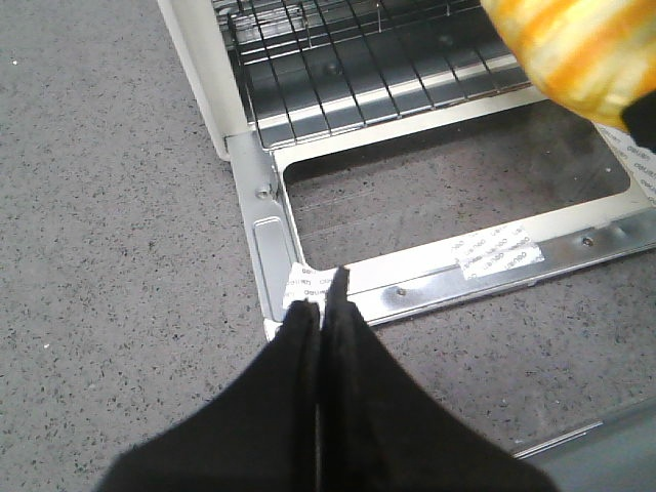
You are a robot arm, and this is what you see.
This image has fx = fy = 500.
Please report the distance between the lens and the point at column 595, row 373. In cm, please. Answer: 30.0 cm
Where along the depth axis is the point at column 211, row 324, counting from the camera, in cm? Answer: 33.4 cm
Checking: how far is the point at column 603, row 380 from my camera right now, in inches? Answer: 11.7 in
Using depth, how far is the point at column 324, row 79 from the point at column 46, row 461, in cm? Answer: 31.1 cm
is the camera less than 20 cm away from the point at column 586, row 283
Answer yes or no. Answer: No
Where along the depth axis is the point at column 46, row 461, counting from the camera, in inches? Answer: 11.6 in
